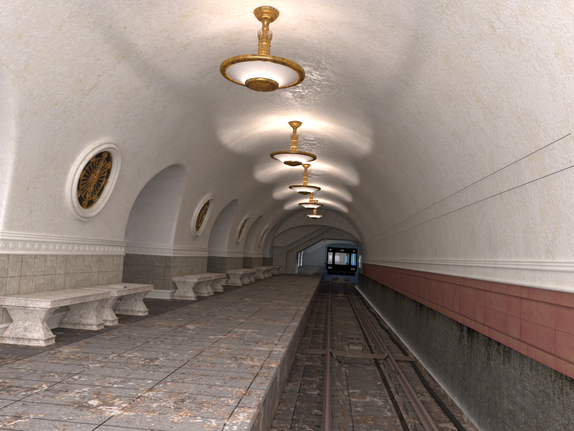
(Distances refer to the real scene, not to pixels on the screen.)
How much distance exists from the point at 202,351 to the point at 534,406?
11.5 ft

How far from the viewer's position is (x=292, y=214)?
95.8 ft

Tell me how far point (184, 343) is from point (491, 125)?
4.28m

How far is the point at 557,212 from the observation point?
425 centimetres

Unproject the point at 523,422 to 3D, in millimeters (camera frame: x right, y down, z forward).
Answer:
(2440, 2133, 5133)

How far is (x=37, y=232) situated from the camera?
6164mm

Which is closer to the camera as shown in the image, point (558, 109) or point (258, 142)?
point (558, 109)

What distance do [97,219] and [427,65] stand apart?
5.25m

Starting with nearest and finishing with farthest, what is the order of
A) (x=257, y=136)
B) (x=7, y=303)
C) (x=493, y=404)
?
1. (x=7, y=303)
2. (x=493, y=404)
3. (x=257, y=136)

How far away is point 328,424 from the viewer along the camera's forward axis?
5.83 meters

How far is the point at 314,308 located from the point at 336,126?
40.1 ft

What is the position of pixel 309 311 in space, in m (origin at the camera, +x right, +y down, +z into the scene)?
(0.58, 2.49, 12.95)

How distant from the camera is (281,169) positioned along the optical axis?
52.0 feet

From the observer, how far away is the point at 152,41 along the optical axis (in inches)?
236

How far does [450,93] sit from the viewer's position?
5.62 m

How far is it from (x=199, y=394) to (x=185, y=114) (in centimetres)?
555

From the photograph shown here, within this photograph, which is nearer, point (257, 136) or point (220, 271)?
point (257, 136)

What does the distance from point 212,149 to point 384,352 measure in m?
5.95

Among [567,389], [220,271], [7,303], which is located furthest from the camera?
[220,271]

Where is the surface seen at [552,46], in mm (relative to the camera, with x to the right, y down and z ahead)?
(1904, -1205, 3558)

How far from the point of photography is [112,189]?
25.2 ft

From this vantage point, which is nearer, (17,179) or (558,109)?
(558,109)

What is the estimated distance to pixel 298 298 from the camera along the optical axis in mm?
13560
